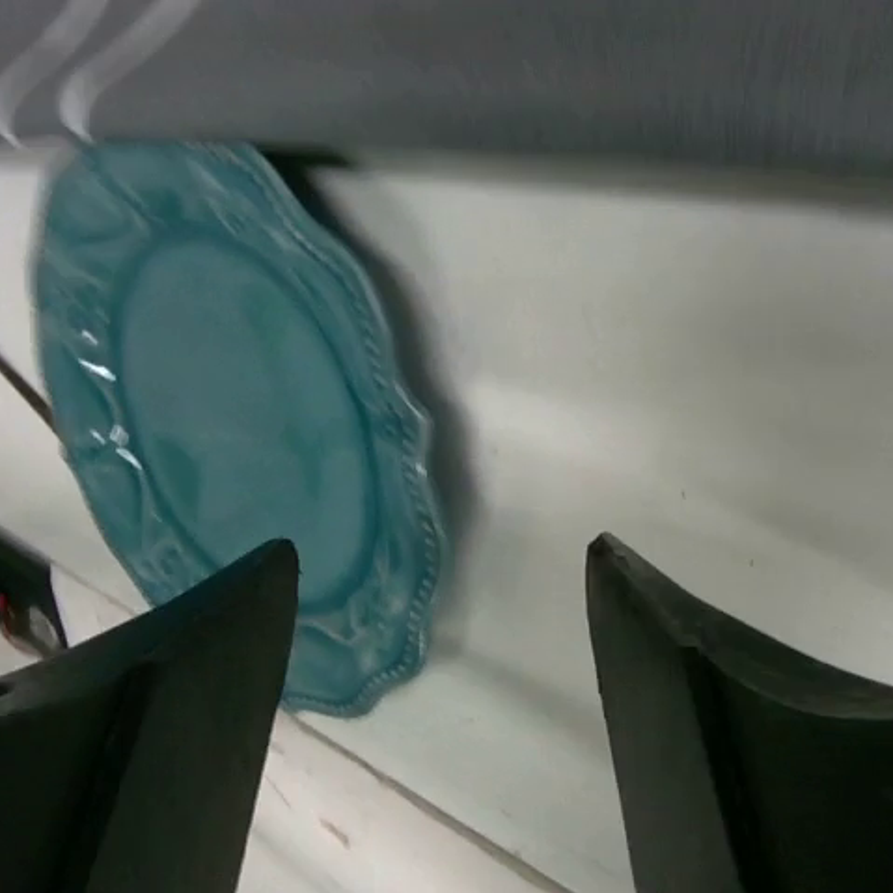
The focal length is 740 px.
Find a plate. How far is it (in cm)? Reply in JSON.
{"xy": [235, 411], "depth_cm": 24.9}
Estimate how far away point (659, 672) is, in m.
0.093
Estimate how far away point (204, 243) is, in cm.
22.2
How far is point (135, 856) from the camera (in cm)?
7.7
